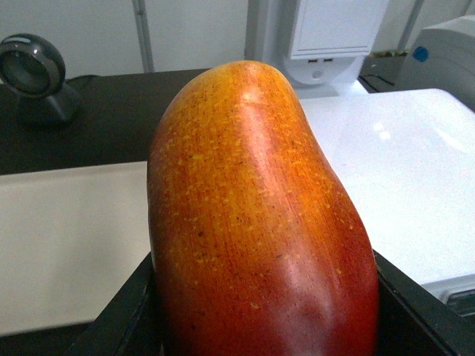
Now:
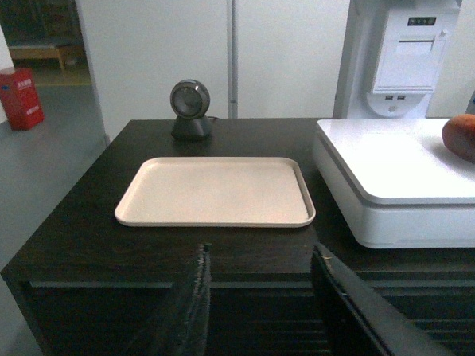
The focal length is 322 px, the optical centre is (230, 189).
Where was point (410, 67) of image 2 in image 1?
[341, 20]
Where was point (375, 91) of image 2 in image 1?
[293, 56]
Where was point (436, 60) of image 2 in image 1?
[374, 10]
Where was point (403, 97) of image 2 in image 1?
[331, 59]
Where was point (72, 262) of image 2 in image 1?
out of view
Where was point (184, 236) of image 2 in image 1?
[13, 350]
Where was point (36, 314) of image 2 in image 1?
out of view
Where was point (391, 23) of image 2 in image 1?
out of view
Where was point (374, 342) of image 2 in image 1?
on the gripper
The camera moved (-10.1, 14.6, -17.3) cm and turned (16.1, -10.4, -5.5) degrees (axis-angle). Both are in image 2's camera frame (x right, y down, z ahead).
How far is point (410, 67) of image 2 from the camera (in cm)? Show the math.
Same point in image 1: (341, 20)
Lens distortion: small
Without the rotation = (341, 20) rotated by (-16.1, 10.4, 5.5) degrees = (408, 128)
Parallax in y = 128 - 67 = 61 px
Pixels from centre = 128 - 189 = -61 px
Depth = (focal length * move down - pixels from centre * move ahead) / parallax = (322 * 14.6 - (-61) * (-17.3)) / 61 = (4701.2 - 1055.3) / 61 = 3645.9 / 61 = 59.8 cm
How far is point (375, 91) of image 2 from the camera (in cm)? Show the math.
Same point in image 1: (293, 56)
Lens distortion: small
Without the rotation = (293, 56) rotated by (-16.1, 10.4, 5.5) degrees = (358, 158)
Parallax in y = 158 - 91 = 67 px
Pixels from centre = 158 - 189 = -31 px
Depth = (focal length * move down - pixels from centre * move ahead) / parallax = (322 * 14.6 - (-31) * (-17.3)) / 67 = (4701.2 - 536.3) / 67 = 4164.9 / 67 = 62.2 cm
